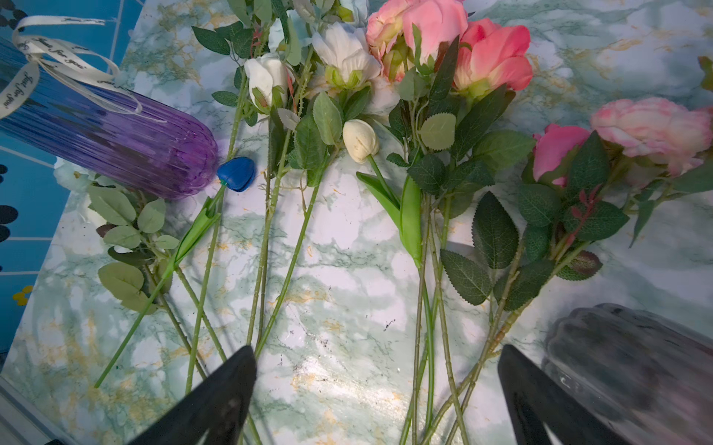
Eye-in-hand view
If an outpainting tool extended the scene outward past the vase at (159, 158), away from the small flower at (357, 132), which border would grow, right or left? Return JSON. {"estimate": "left"}
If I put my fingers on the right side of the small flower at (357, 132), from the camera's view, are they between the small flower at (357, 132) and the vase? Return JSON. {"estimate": "no"}
